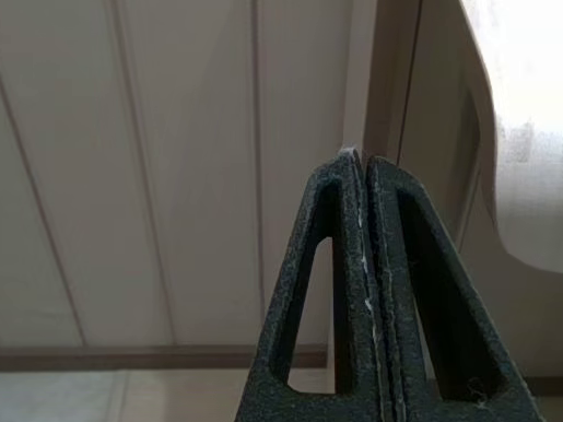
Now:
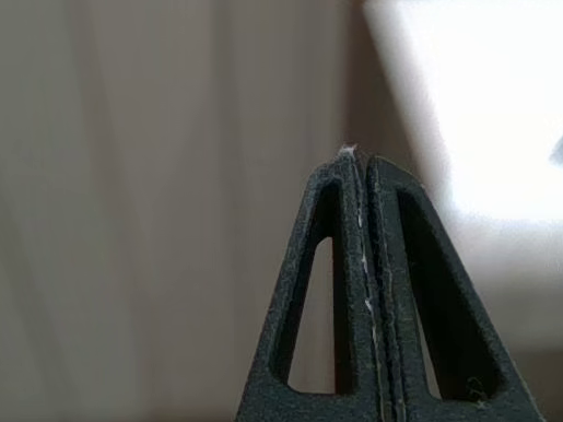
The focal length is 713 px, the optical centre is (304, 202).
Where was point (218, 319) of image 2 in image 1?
[233, 249]
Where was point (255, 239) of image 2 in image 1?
[274, 168]
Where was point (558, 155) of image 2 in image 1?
out of view
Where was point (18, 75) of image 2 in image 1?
out of view
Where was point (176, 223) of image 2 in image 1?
[193, 147]
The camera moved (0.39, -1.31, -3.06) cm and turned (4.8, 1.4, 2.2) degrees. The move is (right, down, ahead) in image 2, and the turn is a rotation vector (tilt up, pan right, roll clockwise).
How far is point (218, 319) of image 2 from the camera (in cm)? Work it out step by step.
In image 1: (233, 249)
Lens distortion: small
Corrected for the turn = (233, 249) rotated by (-4.8, -1.4, -2.2) degrees = (218, 313)
Shift in y = 313 − 319 = -6 px, too small to triangulate
Depth ≈ 89.6 cm
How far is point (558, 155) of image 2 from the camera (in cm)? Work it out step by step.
In image 1: out of view, so can't triangulate
Depth ≈ 31.8 cm
